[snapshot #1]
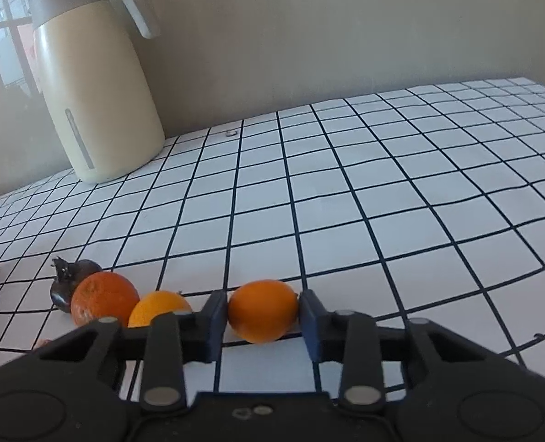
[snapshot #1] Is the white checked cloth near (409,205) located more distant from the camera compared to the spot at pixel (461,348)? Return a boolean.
true
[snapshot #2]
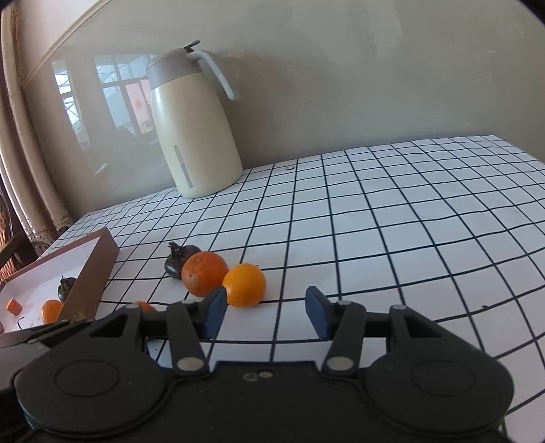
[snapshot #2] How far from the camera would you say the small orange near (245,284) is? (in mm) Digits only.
188
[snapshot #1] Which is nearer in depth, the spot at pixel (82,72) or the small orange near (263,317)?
small orange near (263,317)
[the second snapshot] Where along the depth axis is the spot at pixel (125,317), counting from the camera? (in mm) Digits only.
77
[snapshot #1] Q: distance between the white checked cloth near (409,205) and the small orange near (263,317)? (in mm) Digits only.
146
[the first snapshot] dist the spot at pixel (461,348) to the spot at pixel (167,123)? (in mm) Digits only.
478
